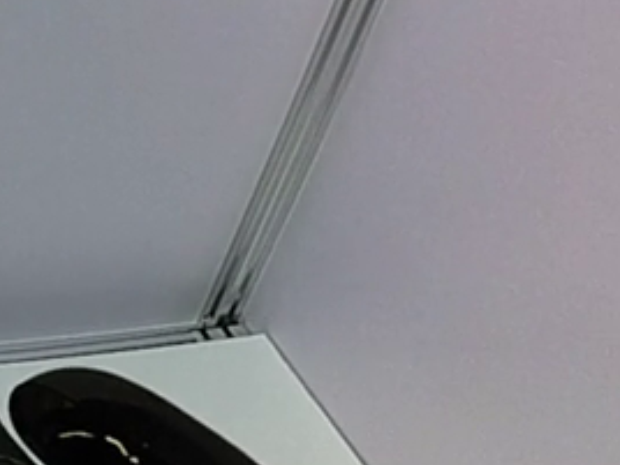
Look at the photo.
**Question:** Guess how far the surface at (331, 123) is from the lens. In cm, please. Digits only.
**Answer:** 77.4

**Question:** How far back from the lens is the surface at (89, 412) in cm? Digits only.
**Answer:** 11.4

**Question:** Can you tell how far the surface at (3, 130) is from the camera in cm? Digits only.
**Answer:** 59.8

